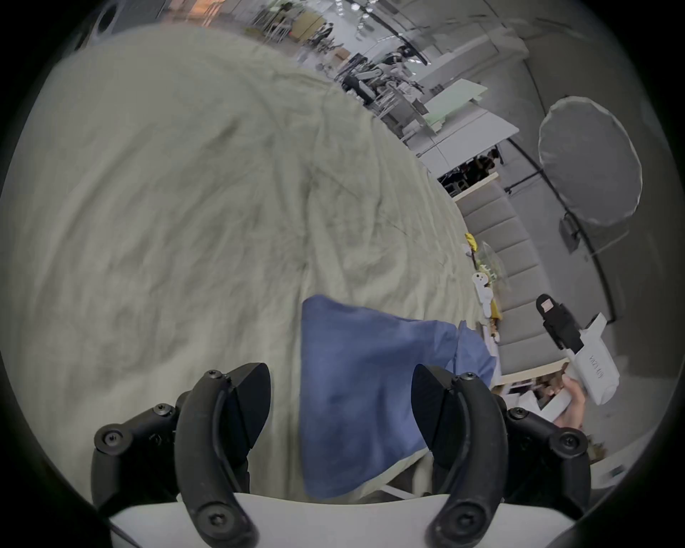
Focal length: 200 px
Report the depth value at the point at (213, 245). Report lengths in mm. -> 125mm
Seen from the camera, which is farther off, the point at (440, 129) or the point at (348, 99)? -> the point at (440, 129)
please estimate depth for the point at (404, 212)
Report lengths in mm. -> 404mm
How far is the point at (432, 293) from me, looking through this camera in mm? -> 356mm
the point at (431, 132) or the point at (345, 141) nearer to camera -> the point at (345, 141)
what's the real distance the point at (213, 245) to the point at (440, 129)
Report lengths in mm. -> 4271mm
